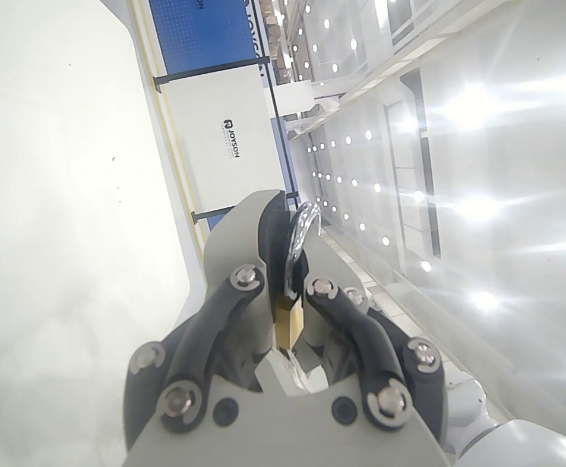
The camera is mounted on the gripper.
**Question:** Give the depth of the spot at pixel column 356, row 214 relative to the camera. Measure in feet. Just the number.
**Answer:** 24.2

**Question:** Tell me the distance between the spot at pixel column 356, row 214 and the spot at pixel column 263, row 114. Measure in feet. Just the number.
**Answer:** 16.8

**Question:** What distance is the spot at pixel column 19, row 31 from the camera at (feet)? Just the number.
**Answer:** 0.8

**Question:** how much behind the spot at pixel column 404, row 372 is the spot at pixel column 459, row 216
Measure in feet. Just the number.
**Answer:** 14.7

